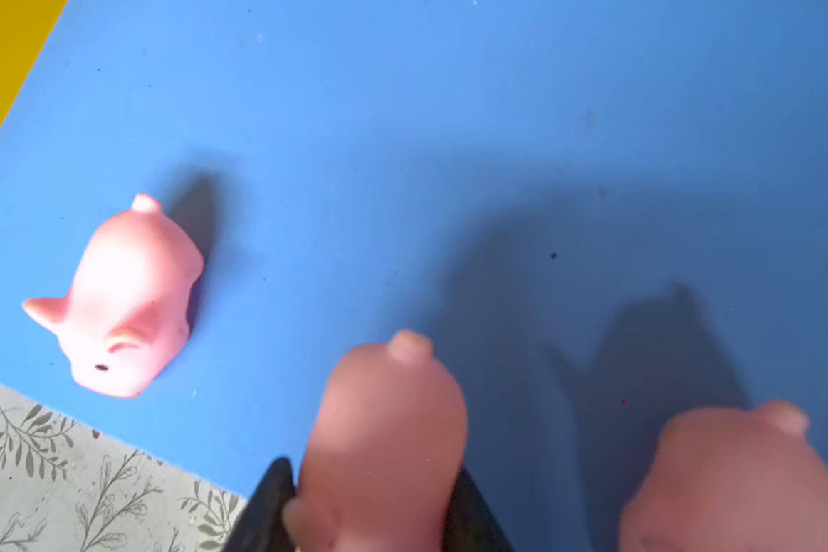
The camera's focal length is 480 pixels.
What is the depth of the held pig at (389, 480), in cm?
8.4
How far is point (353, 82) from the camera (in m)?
0.157
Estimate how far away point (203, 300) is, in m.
0.145
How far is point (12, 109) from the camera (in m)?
0.186
